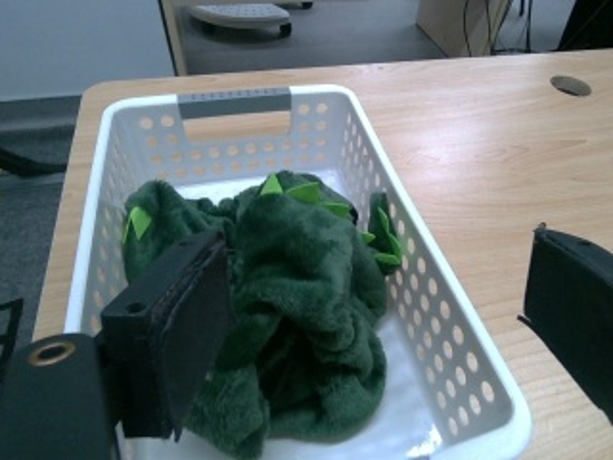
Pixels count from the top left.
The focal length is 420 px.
Please report the distance between the lens and the white perforated basket located at (x=351, y=144). I need it in inches. A rough figure will do. Reply in plain English.
That's 12in.
distance the white perforated basket located at (x=351, y=144) and the dark green plush toy located at (x=303, y=278)
I need it in inches. A rough figure will do. Reply in plain English.
Close to 6in.
Find the distance between the surface at (x=318, y=129) and the camera. I need it in inches. A rough figure will do. Reply in plain English.
About 13in.
which is deeper the dark green plush toy located at (x=303, y=278) or the surface at (x=133, y=378)
Reply in plain English.
The more distant is the dark green plush toy located at (x=303, y=278).
Looking at this photo, would you say the surface at (x=249, y=91) is nearer to the camera than the surface at (x=274, y=296)? Yes or no?
no
